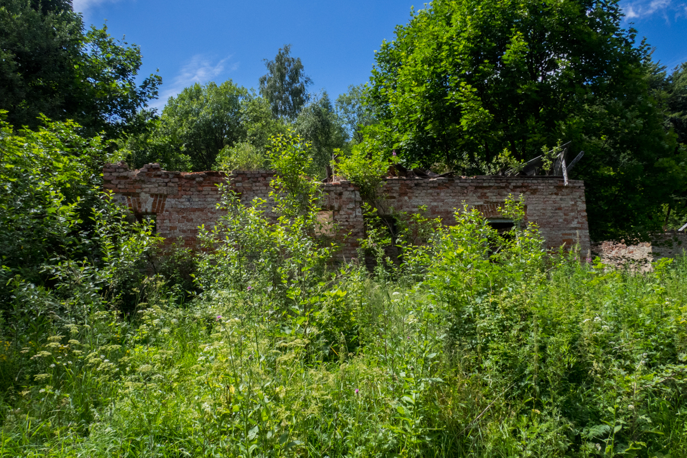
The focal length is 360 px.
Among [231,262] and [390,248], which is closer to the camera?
[231,262]

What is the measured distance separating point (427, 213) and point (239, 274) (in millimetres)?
5498

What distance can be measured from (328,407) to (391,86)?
1412cm

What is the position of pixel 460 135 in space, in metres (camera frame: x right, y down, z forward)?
(4.11, -3.27, 12.62)

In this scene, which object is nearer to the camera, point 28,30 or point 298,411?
point 298,411

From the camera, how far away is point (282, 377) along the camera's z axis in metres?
2.42

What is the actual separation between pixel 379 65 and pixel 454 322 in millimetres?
14500

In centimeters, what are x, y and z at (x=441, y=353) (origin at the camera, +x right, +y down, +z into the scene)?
(71, 90, 259)

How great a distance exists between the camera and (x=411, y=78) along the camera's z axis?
1273 cm

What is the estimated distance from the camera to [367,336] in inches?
135

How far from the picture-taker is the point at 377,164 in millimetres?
8578

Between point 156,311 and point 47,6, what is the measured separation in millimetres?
18958

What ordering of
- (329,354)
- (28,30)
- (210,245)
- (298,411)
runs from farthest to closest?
(28,30), (210,245), (329,354), (298,411)

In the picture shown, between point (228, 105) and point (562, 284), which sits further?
point (228, 105)

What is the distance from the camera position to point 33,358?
300 cm

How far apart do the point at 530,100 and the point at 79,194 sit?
12586 millimetres

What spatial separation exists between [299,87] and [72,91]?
56.4ft

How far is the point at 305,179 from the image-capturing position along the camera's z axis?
6844 millimetres

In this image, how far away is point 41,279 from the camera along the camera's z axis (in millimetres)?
4293

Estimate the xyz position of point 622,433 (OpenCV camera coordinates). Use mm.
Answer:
(1722, 1262, 2217)

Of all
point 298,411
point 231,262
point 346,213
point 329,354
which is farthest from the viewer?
point 346,213

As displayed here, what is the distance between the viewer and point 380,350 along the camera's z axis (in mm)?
2895

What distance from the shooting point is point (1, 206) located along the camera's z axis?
13.5 ft
